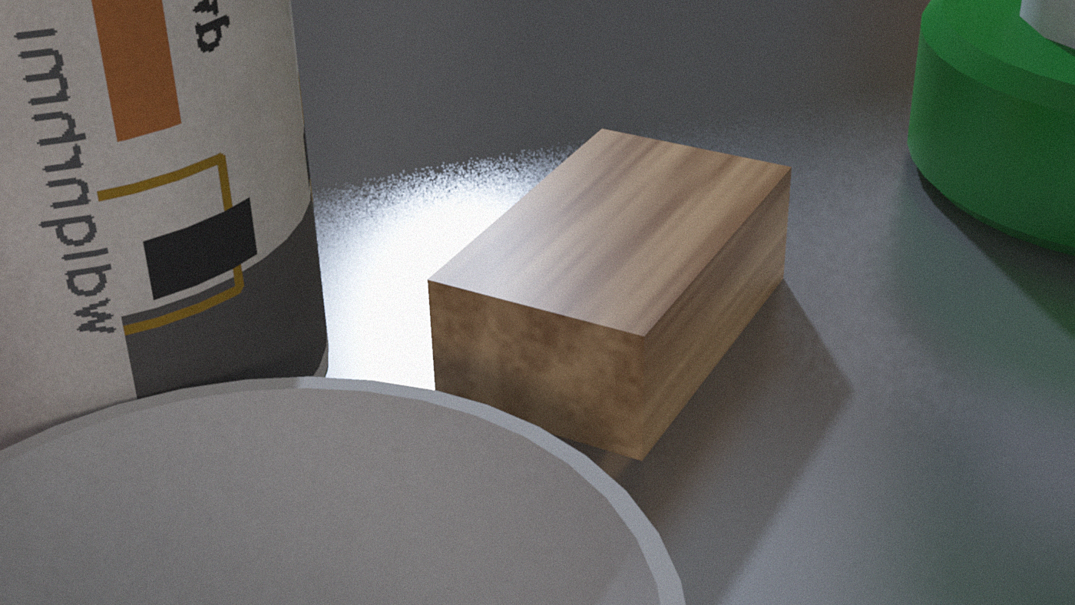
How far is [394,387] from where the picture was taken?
0.220 metres

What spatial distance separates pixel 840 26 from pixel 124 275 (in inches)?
9.78

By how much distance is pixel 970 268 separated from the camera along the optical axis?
0.292 meters

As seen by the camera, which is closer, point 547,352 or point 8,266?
point 8,266

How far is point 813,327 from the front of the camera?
275 mm

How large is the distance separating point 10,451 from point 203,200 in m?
0.044

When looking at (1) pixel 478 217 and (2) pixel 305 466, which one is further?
(1) pixel 478 217

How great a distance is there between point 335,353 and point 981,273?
0.125 meters

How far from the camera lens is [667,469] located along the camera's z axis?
9.45 inches

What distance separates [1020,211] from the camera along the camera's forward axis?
29.5 cm

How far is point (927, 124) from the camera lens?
1.029 ft

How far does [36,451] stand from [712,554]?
98mm

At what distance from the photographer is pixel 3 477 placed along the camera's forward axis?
20.6cm

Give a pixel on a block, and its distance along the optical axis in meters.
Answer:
(611, 289), 0.242 meters

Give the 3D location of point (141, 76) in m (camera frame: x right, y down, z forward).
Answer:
(-0.052, -0.030, 0.199)

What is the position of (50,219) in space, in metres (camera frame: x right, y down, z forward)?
(-0.066, -0.011, 0.203)

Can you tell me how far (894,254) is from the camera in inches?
11.72
